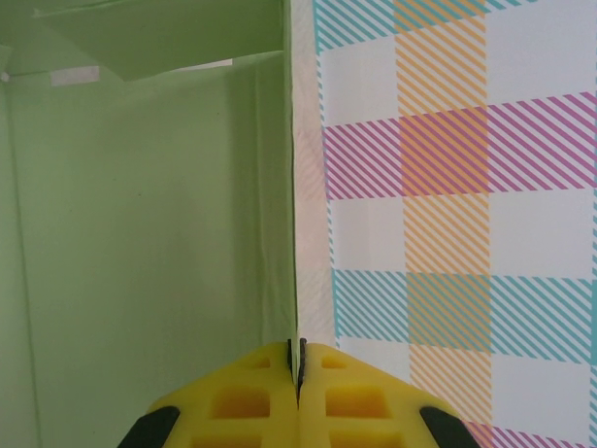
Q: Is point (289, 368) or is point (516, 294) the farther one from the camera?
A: Comparing how far point (289, 368) and point (516, 294) are from the camera, the farther is point (516, 294).
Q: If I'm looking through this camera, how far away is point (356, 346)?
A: Point (356, 346) has a depth from the camera of 485 millimeters.
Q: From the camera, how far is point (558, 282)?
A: The distance between the lens and point (558, 282) is 380 millimeters.
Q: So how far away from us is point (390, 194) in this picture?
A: Along the camera's viewing axis, point (390, 194) is 437 millimeters out.
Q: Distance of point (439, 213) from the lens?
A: As far as I can tell, point (439, 213) is 418 millimeters from the camera.
